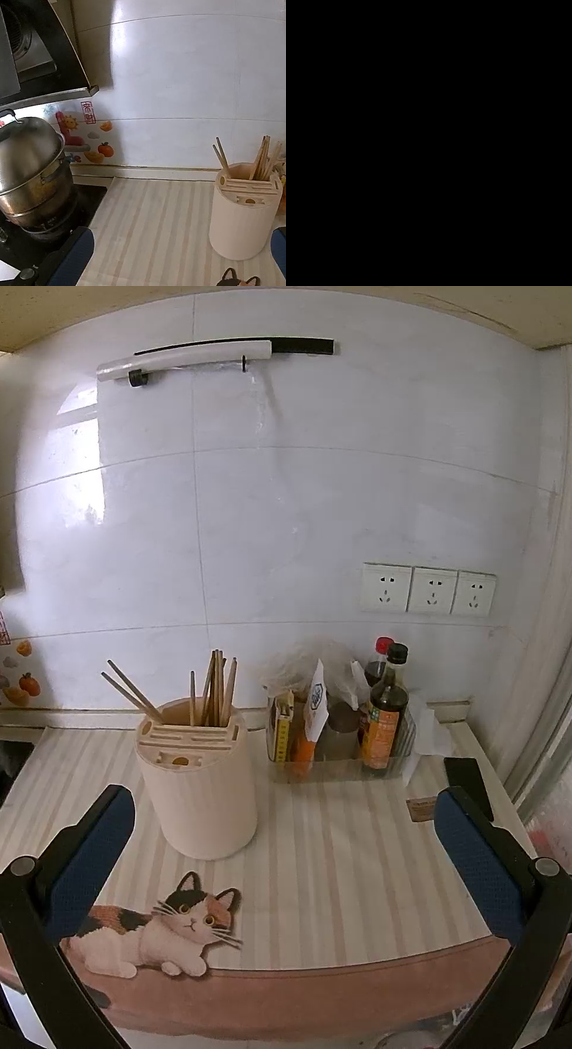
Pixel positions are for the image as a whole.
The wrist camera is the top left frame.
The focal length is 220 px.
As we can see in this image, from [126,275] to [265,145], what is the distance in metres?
0.435

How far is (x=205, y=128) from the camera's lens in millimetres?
602

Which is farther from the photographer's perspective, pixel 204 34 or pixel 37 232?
pixel 37 232

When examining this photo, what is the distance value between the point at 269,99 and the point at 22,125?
658 millimetres

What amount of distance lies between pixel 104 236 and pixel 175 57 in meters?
0.514

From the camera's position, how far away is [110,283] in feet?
1.415

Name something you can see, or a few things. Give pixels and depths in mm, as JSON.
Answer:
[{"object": "cream round utensil holder", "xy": [244, 215], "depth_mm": 343}, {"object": "steel pot", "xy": [25, 169], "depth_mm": 460}, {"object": "stove", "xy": [15, 236], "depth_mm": 586}]

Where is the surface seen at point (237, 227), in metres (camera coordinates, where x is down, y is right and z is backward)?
(0.163, 0.181, -0.363)

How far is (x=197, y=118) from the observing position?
59.4 centimetres

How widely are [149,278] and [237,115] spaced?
484 millimetres

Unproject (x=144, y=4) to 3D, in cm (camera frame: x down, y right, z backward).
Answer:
(-34.6, -1.2, -45.8)

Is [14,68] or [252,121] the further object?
[252,121]

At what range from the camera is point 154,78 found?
563 mm

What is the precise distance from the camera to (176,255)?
47.2 cm

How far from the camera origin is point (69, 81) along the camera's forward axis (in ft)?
1.729

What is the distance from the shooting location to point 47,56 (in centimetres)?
50.8

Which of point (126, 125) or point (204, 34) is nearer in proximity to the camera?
point (204, 34)

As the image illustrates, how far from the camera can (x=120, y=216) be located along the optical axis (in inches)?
24.19
